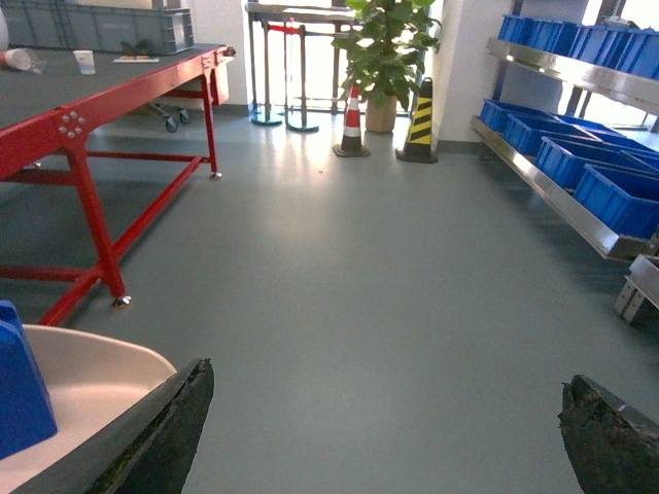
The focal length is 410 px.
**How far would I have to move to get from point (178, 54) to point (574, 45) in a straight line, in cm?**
The real-world distance between point (178, 54) and point (574, 45) is approximately 213.5 centimetres.

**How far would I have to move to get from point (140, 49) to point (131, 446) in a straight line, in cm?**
The real-world distance between point (140, 49) and point (131, 446) is approximately 266.1 centimetres.

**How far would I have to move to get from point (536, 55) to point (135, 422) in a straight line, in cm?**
The real-world distance between point (536, 55) and point (135, 422) is approximately 280.9 centimetres.

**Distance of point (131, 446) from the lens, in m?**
Measured from the camera, point (131, 446) is 0.070 metres away.

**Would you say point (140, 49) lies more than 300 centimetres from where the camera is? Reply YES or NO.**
NO

